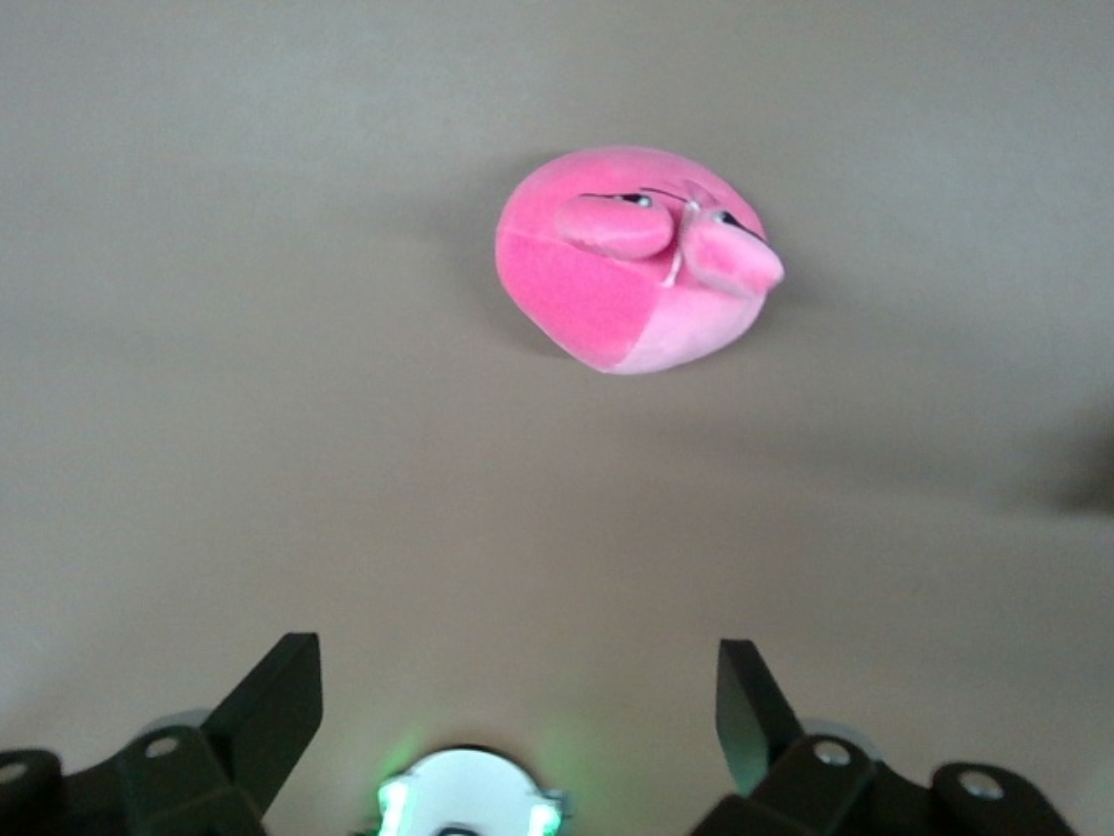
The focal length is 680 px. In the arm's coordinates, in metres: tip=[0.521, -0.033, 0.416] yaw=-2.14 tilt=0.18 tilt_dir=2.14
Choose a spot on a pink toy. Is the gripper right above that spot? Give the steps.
Pink toy: at (632, 253)
Going straight down, the gripper lands at: (585, 380)
Offset right in the image ≈ 0.033 m
Offset up in the image ≈ 0.100 m
Image right, in the arm's axes = (cos(yaw), sin(yaw)) = (cos(-2.14), sin(-2.14)) = (-0.539, -0.842)
Image up, in the arm's axes = (-sin(yaw), cos(yaw)) = (0.842, -0.539)
Move = offset right × image right + offset up × image up = 0.033 × (-0.539, -0.842) + 0.100 × (0.842, -0.539) = (0.066, -0.082) m
Goal = tip + move = (0.521, -0.033) + (0.066, -0.082) = (0.587, -0.115) m
Length of the move = √(0.066² + (-0.082)²) = 0.105 m
Lined up (within 0.02 m)? 0.105 ≥ 0.02, so no
